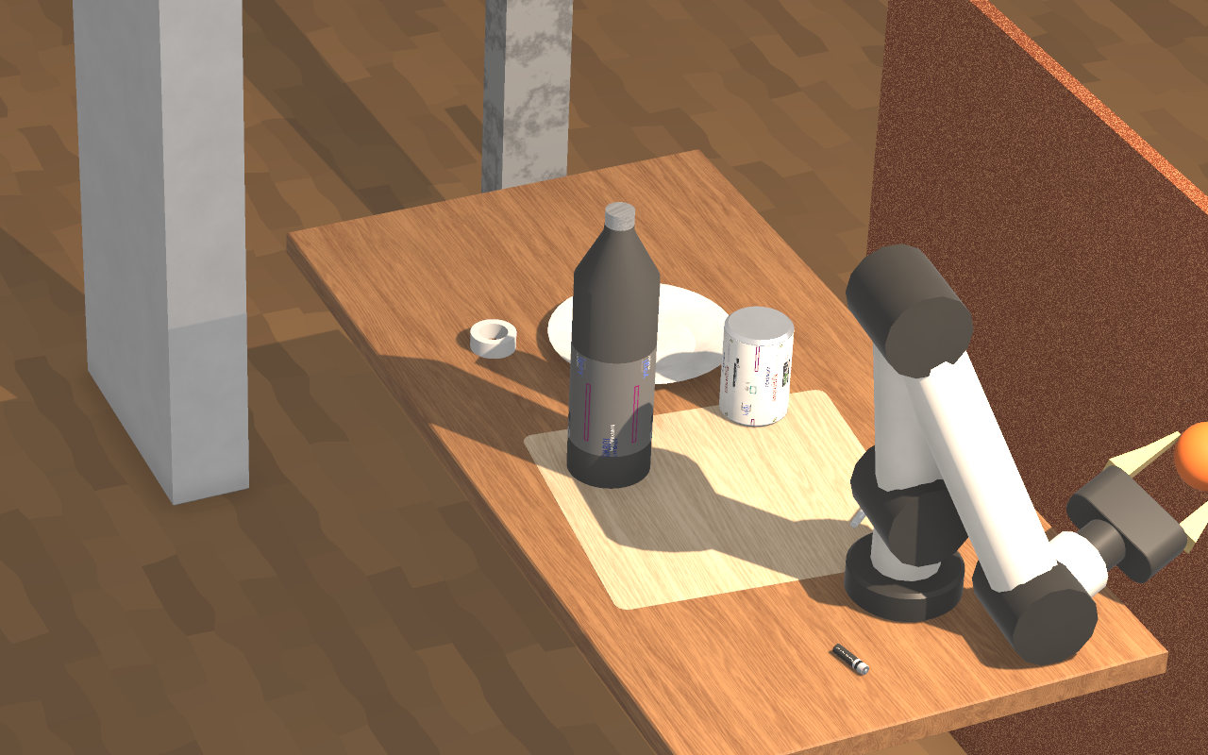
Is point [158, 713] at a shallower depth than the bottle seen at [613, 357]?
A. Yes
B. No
B. No
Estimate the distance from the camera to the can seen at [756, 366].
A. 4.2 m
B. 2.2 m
A. 4.2 m
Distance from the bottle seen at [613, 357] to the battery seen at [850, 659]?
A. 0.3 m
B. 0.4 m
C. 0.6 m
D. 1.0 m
B. 0.4 m
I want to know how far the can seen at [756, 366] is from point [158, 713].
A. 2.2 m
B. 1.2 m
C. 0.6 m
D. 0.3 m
B. 1.2 m
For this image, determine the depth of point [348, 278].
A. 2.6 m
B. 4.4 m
B. 4.4 m
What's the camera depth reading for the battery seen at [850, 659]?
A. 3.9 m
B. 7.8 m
A. 3.9 m
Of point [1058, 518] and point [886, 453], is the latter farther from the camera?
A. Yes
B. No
B. No
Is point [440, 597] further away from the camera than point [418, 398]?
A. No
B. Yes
B. Yes
